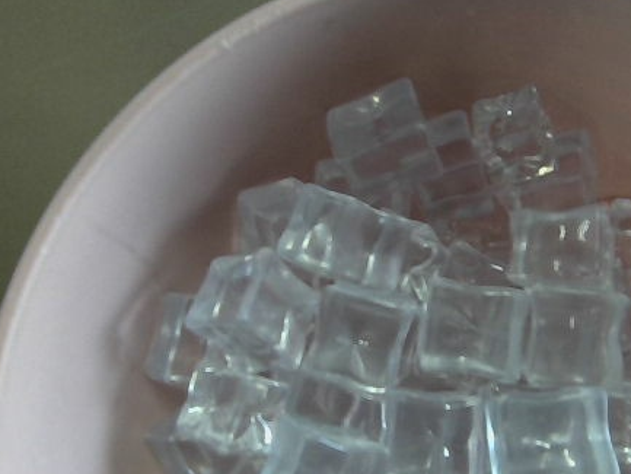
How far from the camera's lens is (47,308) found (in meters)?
0.139

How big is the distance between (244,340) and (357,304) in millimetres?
29

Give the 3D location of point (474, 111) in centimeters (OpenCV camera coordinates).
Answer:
(4.4, -3.5, 18.4)

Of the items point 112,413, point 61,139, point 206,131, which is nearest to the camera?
point 206,131

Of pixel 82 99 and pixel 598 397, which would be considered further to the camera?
pixel 82 99

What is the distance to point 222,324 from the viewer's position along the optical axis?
0.163 meters

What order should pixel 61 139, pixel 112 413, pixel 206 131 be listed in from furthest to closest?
1. pixel 61 139
2. pixel 112 413
3. pixel 206 131

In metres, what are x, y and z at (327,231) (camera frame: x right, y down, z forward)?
(0.003, -0.001, 0.169)

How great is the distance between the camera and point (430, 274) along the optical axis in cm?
17.3

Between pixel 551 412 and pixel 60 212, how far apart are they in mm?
117

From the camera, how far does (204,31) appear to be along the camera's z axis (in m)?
0.233

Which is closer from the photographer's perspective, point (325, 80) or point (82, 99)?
point (325, 80)

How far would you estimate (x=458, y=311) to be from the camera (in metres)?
0.166

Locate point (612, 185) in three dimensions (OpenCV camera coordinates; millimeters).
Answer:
(87, -15, 190)

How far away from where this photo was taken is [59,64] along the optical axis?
0.233m

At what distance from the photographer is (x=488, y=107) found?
18.3 cm

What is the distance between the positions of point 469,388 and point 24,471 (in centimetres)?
9.9

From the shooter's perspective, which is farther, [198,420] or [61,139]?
[61,139]

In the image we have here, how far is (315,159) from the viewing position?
0.187 metres

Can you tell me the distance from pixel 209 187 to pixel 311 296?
38 millimetres

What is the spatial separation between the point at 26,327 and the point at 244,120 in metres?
0.063

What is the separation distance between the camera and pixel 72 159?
9.11 inches
